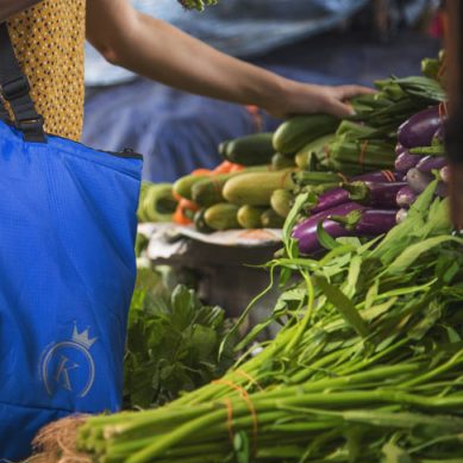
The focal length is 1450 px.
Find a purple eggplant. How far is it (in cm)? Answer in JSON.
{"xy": [343, 225], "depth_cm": 193.1}
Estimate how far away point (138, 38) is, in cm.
211.7
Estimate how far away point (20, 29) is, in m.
1.765
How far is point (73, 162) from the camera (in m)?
1.694
